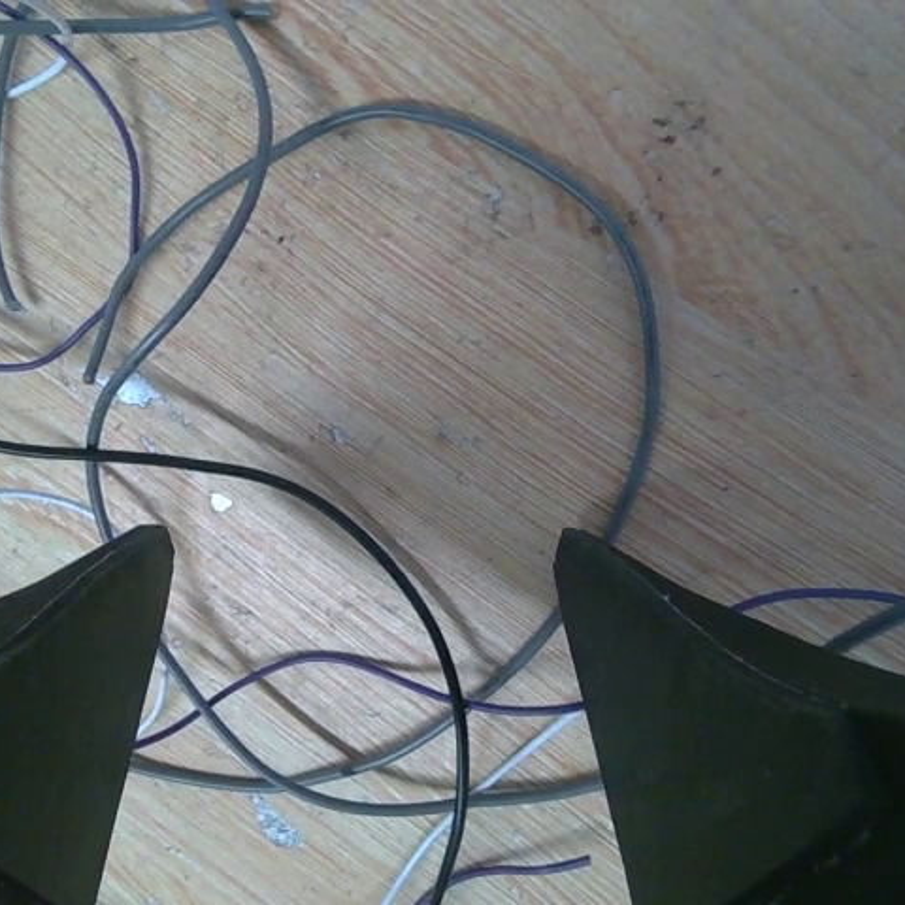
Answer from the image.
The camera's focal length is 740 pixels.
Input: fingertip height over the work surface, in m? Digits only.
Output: 0.018
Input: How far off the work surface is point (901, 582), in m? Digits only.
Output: 0.000
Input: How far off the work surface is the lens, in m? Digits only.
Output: 0.153
